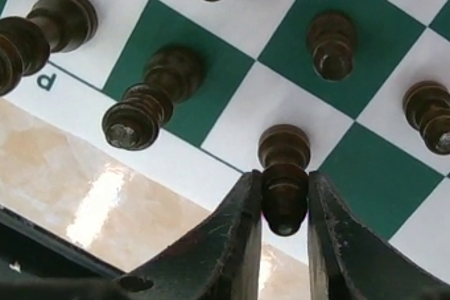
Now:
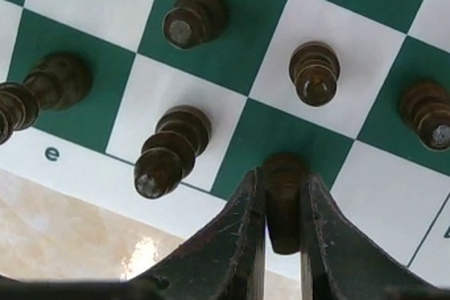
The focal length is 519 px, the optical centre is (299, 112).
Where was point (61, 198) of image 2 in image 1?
[144, 181]
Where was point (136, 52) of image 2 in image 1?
[256, 59]
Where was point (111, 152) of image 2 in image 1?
[206, 148]
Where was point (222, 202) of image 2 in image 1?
hidden
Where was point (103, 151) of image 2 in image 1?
[198, 145]
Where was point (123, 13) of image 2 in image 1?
[251, 20]
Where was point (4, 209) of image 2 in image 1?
[84, 181]
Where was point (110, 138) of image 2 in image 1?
[208, 135]
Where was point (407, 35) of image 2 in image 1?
out of view
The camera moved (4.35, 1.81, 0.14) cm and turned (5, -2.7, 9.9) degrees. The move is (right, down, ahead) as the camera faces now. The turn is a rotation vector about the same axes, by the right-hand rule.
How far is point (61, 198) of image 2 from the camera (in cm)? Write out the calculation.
Match in image 1: (144, 181)
Lens distortion: small
Without the rotation = (144, 181) rotated by (-5, 2.7, -9.9) degrees = (186, 250)
Parallax in x = 186 - 61 = 125 px
Pixels from centre = 186 - 299 = -113 px
Depth = (focal length × move right - pixels from centre × move ahead) / parallax = (519 × 4.35 - (-113) × 0.14) / 125 = (2257.65 - (-15.82)) / 125 = 2273.47 / 125 = 18.2 cm
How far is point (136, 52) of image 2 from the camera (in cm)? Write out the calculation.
Match in image 1: (256, 59)
Lens distortion: small
Without the rotation = (256, 59) rotated by (-5, 2.7, -9.9) degrees = (276, 110)
Parallax in x = 276 - 136 = 140 px
Pixels from centre = 276 - 299 = -23 px
Depth = (focal length × move right - pixels from centre × move ahead) / parallax = (519 × 4.35 - (-23) × 0.14) / 140 = (2257.65 - (-3.22)) / 140 = 2260.87 / 140 = 16.1 cm
